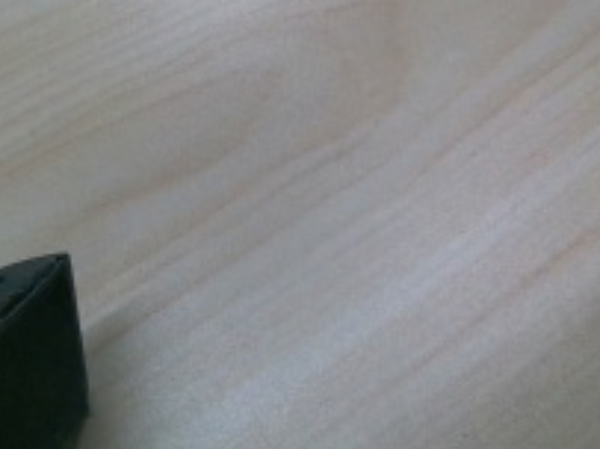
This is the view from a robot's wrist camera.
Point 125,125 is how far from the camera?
Approximately 12.6 cm
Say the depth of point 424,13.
Approximately 13.7 cm
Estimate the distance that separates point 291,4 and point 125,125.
Approximately 4.3 cm
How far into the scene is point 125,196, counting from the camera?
Approximately 12.0 cm
